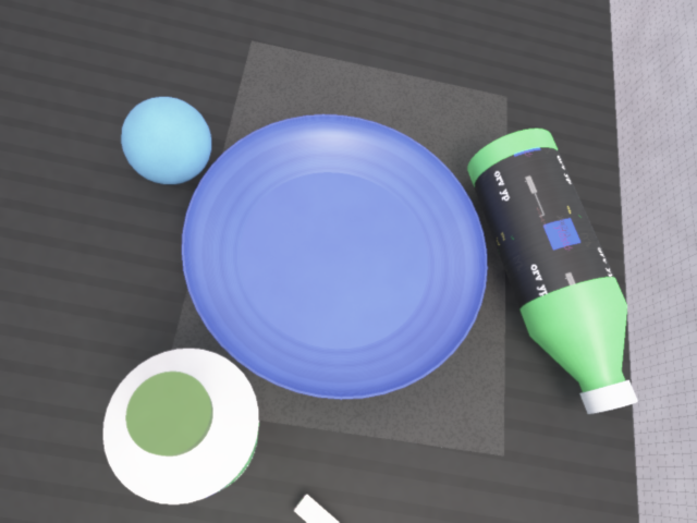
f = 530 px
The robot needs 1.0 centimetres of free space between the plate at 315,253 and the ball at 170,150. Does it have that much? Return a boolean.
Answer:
false
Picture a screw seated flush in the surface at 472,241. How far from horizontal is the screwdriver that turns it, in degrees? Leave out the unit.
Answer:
46
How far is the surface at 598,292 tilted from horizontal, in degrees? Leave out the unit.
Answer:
1
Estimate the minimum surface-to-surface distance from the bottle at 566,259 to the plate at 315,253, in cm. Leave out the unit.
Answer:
0.7
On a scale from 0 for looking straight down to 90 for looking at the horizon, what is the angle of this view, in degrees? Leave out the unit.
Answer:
24
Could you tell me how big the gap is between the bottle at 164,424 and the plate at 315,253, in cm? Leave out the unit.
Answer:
1.1
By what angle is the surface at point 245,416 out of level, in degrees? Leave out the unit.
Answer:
54
